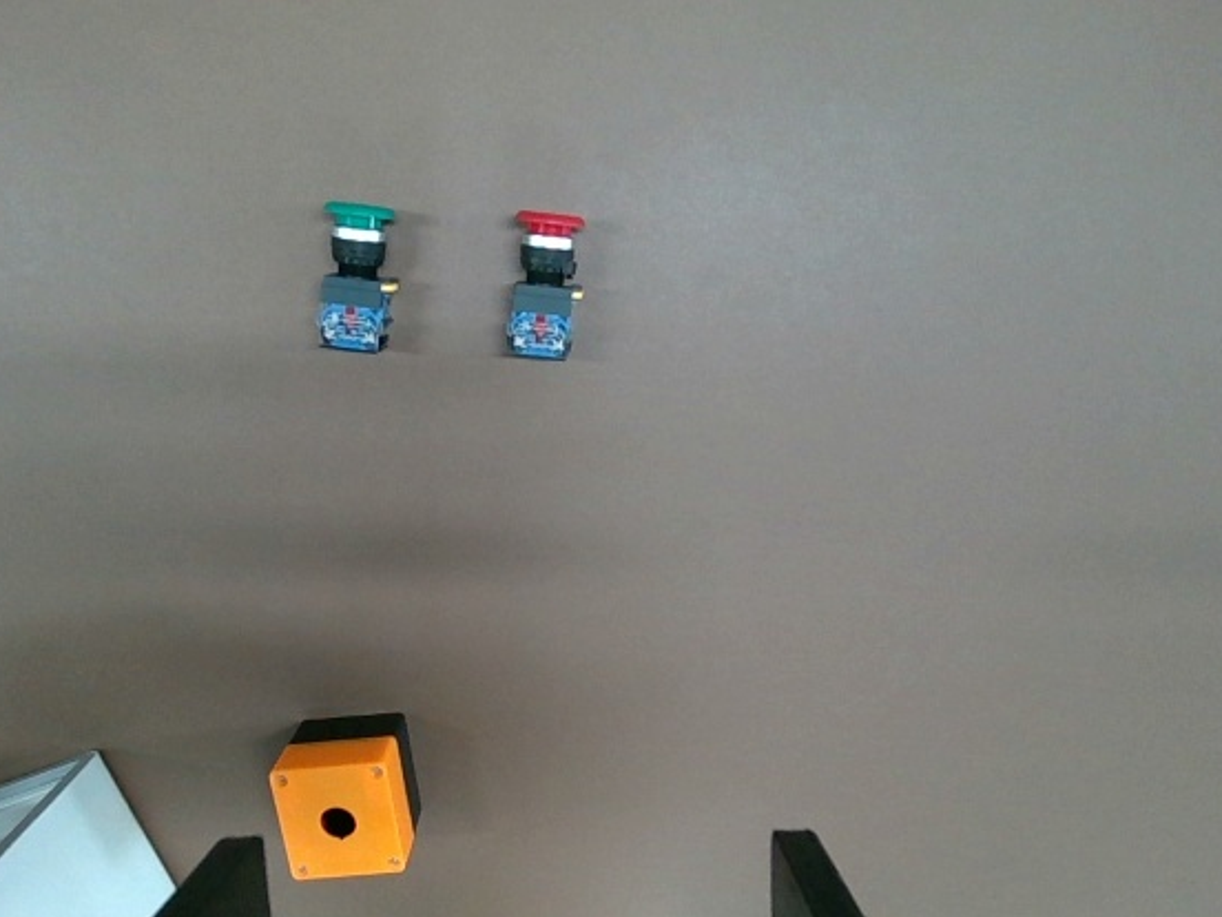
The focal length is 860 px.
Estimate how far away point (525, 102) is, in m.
0.464
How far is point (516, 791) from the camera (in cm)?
58.7
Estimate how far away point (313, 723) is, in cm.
56.8
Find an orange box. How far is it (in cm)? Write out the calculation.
Pixel: (342, 778)
Endpoints: (338, 718), (352, 874)
Size in the image = √((352 − 338)² + (874 − 718)²) = 157 px
Real size ≈ 9.8 cm
Distance from the camera = focal length × real size ÷ size in the image = 860 × 9.8 ÷ 157 = 53.7 cm
